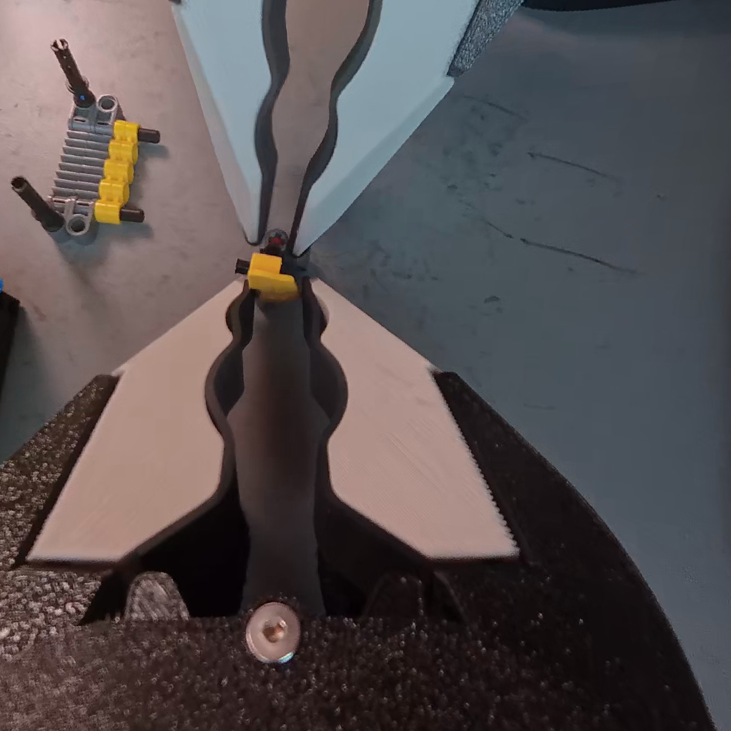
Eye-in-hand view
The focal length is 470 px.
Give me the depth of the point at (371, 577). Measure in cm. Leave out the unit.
7.6
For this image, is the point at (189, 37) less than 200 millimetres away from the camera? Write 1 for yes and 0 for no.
1
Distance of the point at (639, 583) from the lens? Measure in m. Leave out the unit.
0.070
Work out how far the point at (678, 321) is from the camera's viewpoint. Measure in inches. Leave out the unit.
7.5
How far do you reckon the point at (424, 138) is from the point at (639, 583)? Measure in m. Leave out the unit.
0.163
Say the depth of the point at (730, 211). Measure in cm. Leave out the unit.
20.4
